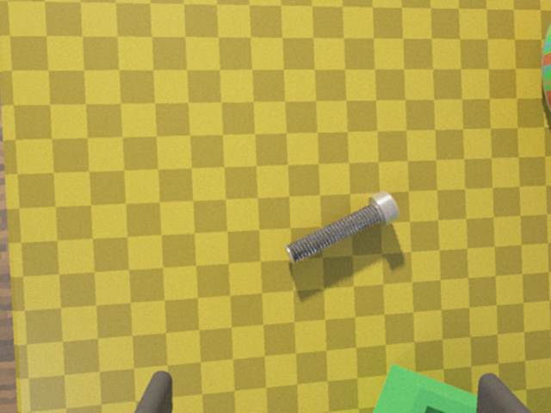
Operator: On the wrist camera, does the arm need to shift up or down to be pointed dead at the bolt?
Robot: Up
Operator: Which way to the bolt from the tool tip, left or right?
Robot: Right
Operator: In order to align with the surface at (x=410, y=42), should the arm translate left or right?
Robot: Right
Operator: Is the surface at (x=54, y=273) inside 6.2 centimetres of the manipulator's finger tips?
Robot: No
